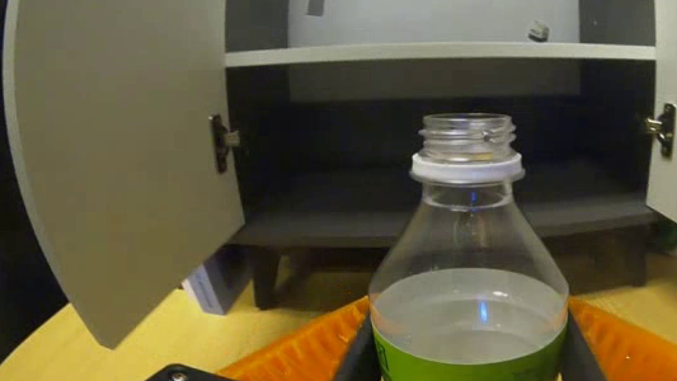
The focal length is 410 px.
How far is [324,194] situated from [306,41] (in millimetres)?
288

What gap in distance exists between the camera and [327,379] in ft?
0.34

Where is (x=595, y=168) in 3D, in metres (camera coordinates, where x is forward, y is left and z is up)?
(0.482, -0.352, 0.026)

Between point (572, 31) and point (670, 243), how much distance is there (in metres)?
0.42

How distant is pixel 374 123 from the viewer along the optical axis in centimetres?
62.8

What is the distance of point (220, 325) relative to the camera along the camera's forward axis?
46.7 cm

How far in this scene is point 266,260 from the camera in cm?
47.9

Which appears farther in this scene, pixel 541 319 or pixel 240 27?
pixel 240 27

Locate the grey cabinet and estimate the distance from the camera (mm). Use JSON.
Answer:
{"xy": [441, 51], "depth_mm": 336}

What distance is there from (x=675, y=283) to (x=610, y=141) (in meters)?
0.24

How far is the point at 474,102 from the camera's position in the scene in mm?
589

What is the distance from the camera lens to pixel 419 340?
10.3 centimetres

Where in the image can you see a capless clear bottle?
(468, 324)

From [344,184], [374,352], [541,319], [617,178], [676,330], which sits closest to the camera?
[541,319]

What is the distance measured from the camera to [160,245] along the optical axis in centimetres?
29.2

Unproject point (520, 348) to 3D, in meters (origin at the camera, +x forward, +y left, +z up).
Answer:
(0.095, -0.044, -0.051)

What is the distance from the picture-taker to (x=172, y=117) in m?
0.31

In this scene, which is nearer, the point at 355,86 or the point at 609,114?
the point at 609,114

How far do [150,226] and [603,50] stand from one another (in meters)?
0.44
